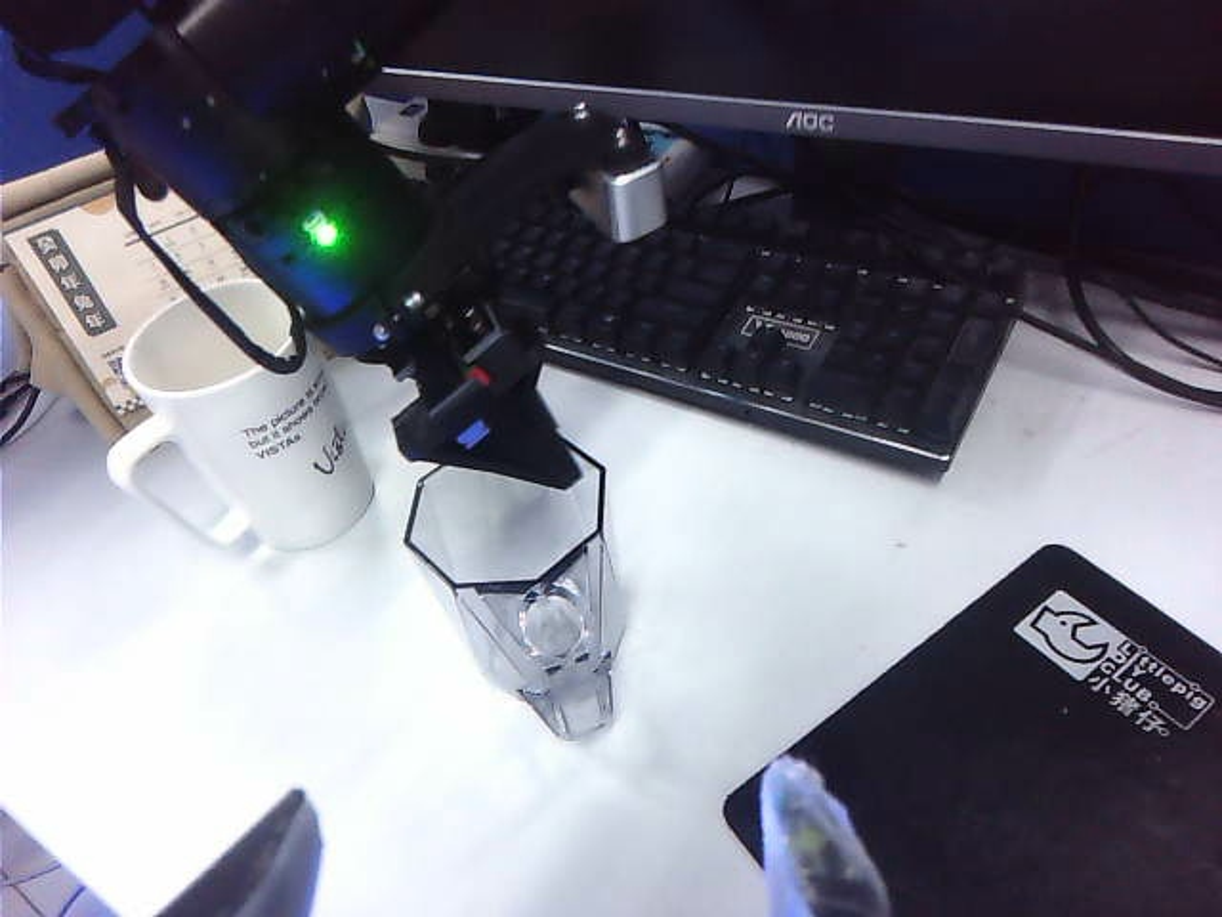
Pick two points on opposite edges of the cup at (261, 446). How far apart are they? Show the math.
Actual size: about 12.7 cm
Opposite edges: (143, 397), (371, 493)
Apparent size = sqrt((371 - 143)^2 + (493 - 397)^2) = 247 px
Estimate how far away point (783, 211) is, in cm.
55.5
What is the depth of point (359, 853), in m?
0.357
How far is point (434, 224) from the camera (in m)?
0.287
